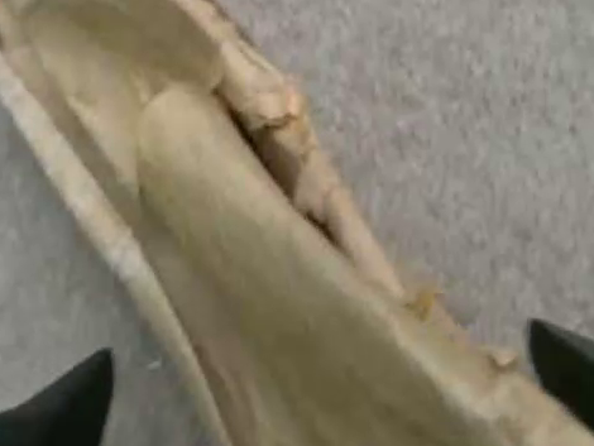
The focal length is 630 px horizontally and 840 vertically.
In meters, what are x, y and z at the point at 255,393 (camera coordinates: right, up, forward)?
(-0.008, -0.026, 0.124)

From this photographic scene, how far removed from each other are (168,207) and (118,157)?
0.078 feet

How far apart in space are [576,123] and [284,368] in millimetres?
115

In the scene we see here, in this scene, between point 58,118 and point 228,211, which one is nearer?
point 228,211

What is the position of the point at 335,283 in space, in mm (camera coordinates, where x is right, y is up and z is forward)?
(6, -8, 104)

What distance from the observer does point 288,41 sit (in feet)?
0.631

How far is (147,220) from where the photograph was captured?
13.3 cm

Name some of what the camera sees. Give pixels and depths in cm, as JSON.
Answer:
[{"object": "paper", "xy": [301, 379], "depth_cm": 11.3}]

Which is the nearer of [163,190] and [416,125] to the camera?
[163,190]

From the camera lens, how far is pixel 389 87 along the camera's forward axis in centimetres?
18.6

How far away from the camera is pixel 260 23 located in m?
0.195

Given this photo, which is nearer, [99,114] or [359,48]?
[99,114]

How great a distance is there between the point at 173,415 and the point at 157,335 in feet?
0.052

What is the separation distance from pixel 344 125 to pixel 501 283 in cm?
5.4

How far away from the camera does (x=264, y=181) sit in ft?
0.373

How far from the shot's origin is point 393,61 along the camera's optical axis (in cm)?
19.1

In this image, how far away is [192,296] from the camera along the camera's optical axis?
130 millimetres

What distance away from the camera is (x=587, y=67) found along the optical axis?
0.193 meters
